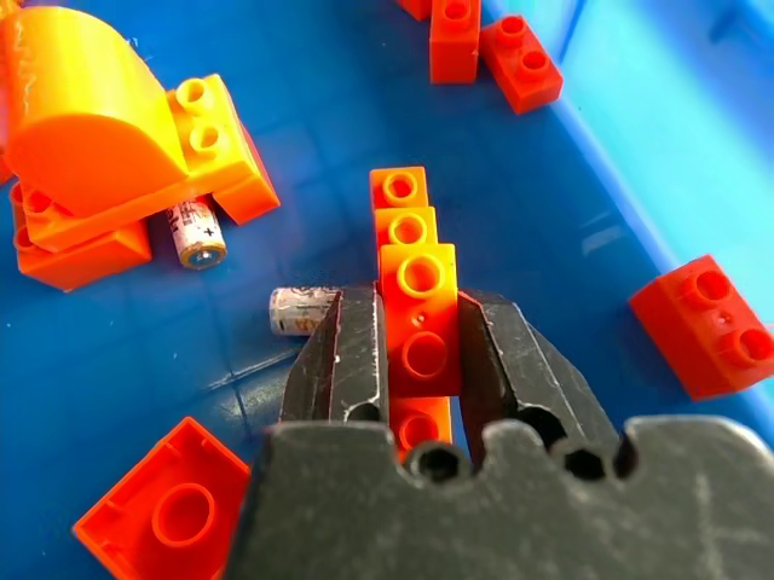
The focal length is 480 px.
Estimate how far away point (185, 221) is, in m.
0.142
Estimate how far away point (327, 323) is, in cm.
8.7
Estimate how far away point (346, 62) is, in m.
0.172
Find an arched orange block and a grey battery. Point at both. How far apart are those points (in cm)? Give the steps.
Arched orange block: pixel (85, 116), depth: about 9.8 cm
Grey battery: pixel (301, 309), depth: about 13.0 cm
Difference across the image: about 5.7 cm
Depth difference = 13.0 - 9.8 = 3.2 cm
Distance = sqrt(difference across the image^2 + depth difference^2) = sqrt(5.7^2 + 3.2^2) = 6.5 cm
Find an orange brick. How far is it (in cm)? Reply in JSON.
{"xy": [419, 288], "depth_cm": 10.4}
